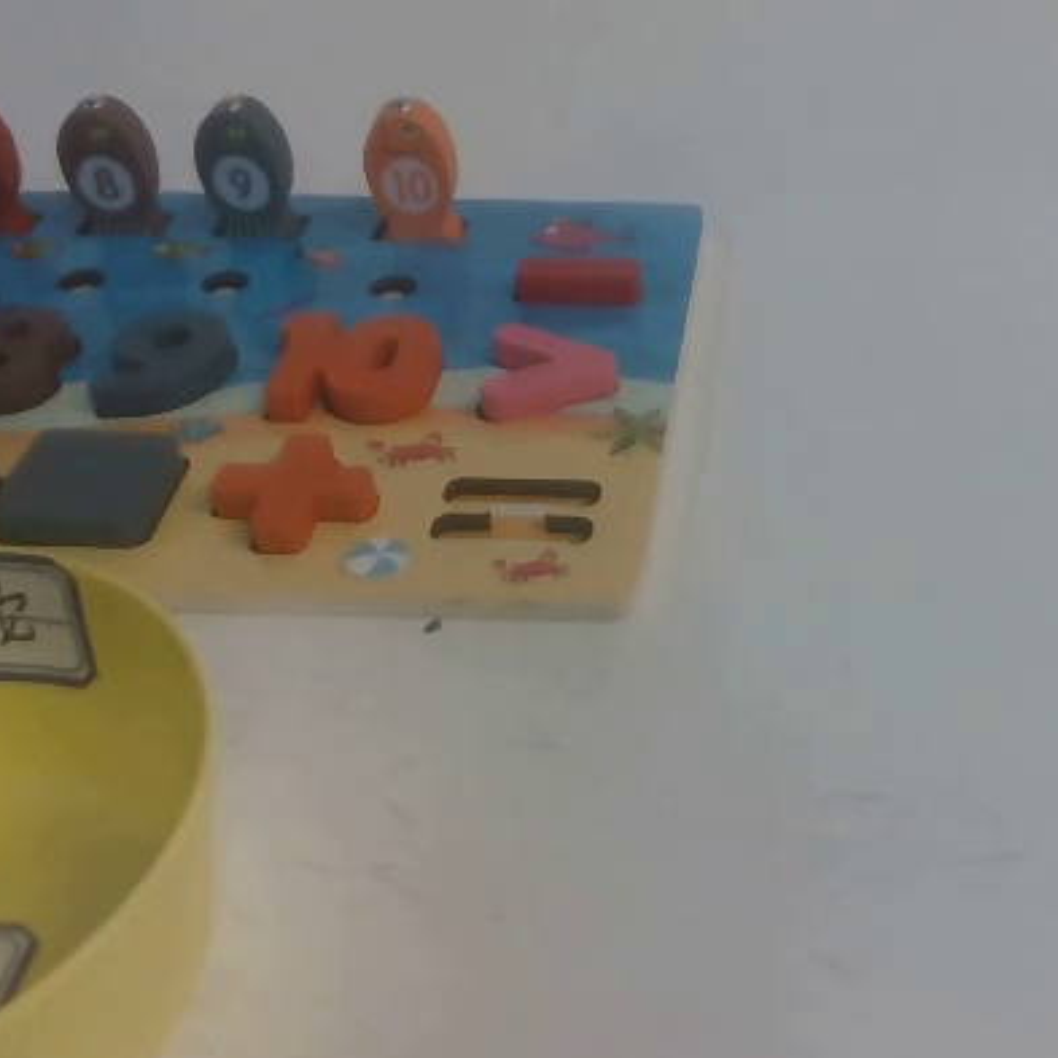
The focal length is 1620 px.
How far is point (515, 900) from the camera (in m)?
0.294
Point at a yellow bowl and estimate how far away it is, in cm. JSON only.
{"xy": [65, 792], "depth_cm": 31.1}
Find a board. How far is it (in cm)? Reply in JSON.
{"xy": [297, 485], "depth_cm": 37.8}
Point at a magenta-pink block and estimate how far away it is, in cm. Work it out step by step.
Pixel: (550, 375)
Endpoints: (503, 371), (604, 398)
Apparent size = sqrt((604 - 503)^2 + (398 - 371)^2) = 105 px
Actual size: about 2.8 cm
Depth = focal length * actual size / apparent size = 1620 * 2.8 / 105 = 43.2 cm
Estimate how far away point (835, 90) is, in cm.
54.1
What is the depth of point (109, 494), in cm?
37.7
